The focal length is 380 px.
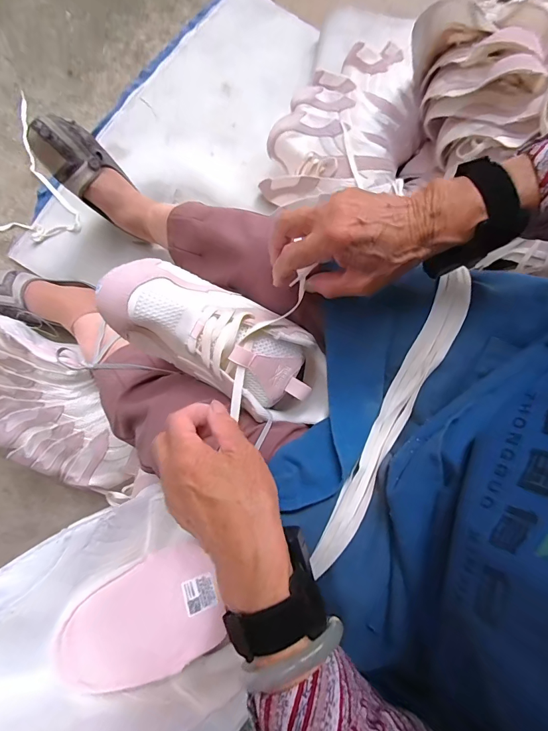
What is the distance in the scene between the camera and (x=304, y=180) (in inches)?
25.18

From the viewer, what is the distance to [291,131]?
0.664m

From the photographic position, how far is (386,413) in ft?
1.216

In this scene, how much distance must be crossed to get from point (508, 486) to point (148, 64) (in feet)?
3.204

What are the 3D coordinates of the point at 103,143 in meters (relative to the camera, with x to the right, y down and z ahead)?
(-0.334, -0.436, 0.741)

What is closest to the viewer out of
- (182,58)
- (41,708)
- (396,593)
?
(41,708)

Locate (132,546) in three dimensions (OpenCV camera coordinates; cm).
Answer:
(-11.7, 14.9, 31.0)

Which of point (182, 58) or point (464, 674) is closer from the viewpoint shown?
point (464, 674)

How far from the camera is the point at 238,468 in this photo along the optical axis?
251 millimetres

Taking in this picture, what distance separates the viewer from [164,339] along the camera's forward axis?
36.2cm

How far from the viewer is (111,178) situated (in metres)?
0.597

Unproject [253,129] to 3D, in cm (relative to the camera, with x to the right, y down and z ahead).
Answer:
(-4.2, -48.5, 77.6)

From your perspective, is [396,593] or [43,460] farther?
[43,460]

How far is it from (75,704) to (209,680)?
0.298ft

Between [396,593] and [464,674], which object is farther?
[396,593]

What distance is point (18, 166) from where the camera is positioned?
2.418 ft

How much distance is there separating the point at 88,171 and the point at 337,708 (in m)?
0.687

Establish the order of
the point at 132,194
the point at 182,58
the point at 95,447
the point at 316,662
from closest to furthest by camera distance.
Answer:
the point at 316,662 → the point at 95,447 → the point at 132,194 → the point at 182,58

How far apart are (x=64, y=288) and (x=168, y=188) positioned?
27.5cm

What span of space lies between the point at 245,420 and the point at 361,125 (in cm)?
55.1

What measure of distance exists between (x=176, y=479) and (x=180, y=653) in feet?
0.470

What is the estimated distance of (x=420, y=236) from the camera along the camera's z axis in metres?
0.277

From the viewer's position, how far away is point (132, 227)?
63.0 centimetres
